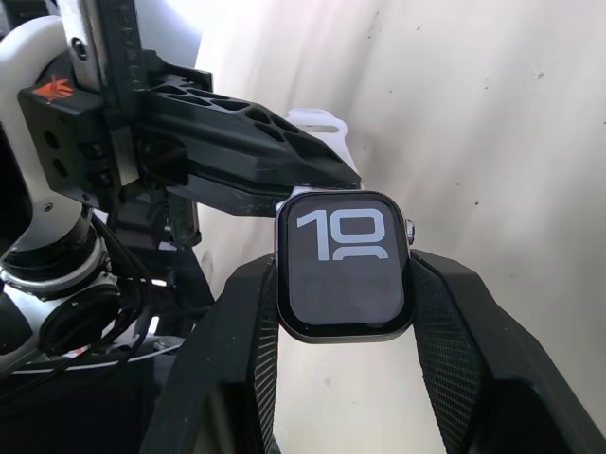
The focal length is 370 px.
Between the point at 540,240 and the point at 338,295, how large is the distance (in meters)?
0.068

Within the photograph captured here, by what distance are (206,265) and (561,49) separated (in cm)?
35.5

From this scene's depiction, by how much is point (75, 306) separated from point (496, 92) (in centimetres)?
30.4

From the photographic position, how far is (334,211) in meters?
0.102

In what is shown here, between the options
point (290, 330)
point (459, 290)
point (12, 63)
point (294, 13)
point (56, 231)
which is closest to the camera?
point (459, 290)

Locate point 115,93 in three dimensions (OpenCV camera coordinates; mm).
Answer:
(-56, -40, 110)

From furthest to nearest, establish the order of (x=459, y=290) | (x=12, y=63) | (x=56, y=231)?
(x=56, y=231), (x=12, y=63), (x=459, y=290)

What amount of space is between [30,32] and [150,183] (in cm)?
6.0

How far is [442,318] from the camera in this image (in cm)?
7.4

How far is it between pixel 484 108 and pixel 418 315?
89mm

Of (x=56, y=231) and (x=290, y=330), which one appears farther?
(x=56, y=231)

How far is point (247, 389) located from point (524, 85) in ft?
0.430

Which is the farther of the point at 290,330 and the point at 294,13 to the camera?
the point at 294,13

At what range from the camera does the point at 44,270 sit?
0.254 meters

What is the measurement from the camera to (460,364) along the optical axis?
6.4cm

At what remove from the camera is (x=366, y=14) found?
217mm

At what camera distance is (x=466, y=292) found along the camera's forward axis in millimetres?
71

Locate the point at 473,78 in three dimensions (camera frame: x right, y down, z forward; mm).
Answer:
(67, -57, 144)

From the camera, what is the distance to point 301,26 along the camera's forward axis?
11.71 inches

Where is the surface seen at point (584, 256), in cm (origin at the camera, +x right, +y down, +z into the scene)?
(7.8, 0.9, 10.1)

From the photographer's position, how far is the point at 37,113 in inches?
4.39

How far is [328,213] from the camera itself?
0.334ft

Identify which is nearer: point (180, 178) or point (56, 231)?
point (180, 178)
